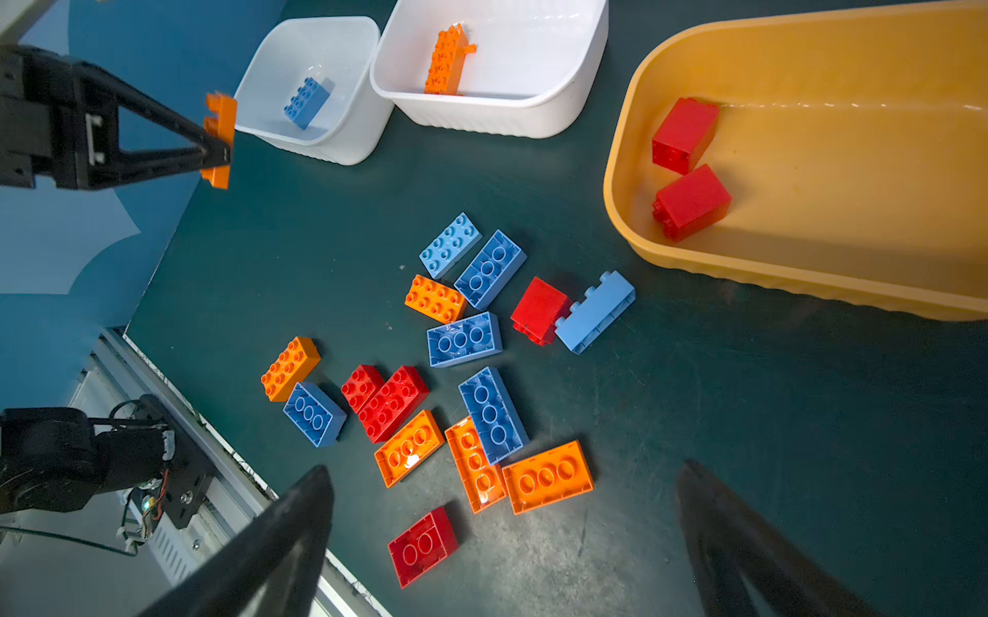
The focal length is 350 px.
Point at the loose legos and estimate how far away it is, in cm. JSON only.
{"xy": [465, 342], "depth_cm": 31.0}
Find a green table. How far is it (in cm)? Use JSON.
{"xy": [747, 428], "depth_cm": 23.5}
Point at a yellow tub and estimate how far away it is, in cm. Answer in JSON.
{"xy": [801, 277], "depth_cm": 19.5}
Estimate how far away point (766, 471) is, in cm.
22.6
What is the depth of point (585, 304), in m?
0.267
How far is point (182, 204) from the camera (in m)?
0.606
